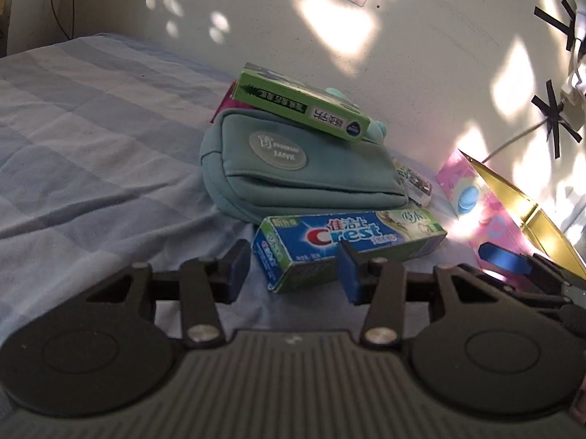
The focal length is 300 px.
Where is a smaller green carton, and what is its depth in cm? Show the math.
Location: (263, 89)
Endpoints: (238, 79), (367, 127)
Span in the image = sqrt((367 - 238)^2 + (127 - 79)^2) = 138 px
Real span ≈ 12.6 cm
Distance = focal length * real span / span in the image = 300 * 12.6 / 138 = 27.4 cm
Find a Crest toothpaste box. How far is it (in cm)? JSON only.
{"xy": [295, 249], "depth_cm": 18.1}
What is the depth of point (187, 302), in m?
0.074
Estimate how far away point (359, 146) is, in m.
0.315
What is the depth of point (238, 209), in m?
0.223
